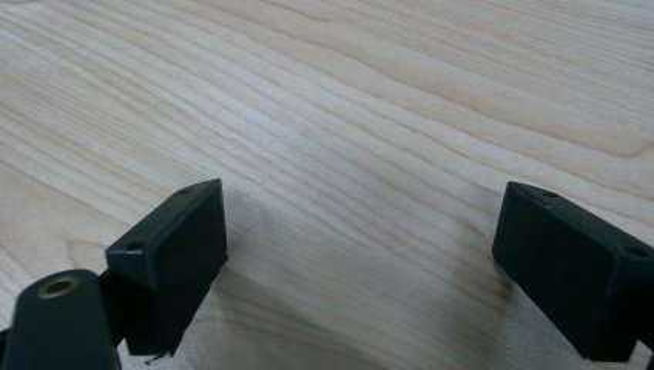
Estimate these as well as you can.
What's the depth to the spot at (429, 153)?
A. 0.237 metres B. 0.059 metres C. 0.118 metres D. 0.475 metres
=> C
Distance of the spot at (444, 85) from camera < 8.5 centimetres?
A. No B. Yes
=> A
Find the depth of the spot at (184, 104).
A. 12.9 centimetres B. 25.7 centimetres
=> A
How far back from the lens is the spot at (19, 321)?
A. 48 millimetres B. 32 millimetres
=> A
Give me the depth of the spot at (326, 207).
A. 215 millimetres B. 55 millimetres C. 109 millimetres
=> C
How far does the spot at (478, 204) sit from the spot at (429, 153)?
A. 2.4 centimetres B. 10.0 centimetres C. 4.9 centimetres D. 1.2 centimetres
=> A
